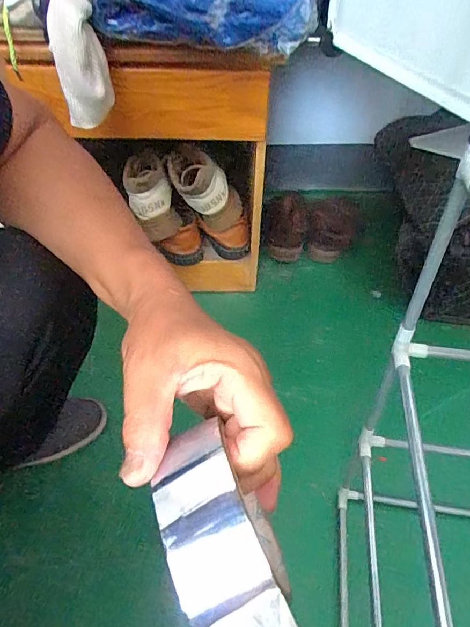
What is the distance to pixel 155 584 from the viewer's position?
580mm

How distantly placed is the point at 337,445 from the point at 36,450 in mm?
476

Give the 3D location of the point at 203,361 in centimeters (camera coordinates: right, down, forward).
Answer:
(-1.7, 2.6, 23.1)

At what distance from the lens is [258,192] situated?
0.818 meters

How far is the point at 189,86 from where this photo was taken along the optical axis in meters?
0.633

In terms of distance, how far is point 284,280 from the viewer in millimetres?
1025

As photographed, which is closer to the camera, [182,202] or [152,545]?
[152,545]

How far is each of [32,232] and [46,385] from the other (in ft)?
1.350

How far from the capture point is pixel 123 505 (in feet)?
2.085

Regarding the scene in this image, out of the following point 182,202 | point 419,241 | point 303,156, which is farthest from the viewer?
point 303,156

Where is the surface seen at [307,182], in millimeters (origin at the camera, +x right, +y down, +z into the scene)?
(226, -406, 1313)

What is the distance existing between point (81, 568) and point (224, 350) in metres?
0.530

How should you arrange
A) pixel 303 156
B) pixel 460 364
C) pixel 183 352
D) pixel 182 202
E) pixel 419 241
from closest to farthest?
pixel 183 352 < pixel 460 364 < pixel 182 202 < pixel 419 241 < pixel 303 156

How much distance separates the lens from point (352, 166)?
1.197 m

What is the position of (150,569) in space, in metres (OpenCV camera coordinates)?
(-0.118, 0.358, 0.591)

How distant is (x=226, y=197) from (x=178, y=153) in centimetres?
13.0

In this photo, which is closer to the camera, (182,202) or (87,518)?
(87,518)

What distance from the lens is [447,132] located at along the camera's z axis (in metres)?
0.865

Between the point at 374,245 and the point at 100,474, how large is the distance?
2.530 feet

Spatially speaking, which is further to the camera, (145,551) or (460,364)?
(460,364)

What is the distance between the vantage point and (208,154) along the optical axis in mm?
791

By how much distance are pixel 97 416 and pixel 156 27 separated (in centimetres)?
55.7

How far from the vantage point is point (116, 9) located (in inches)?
19.87
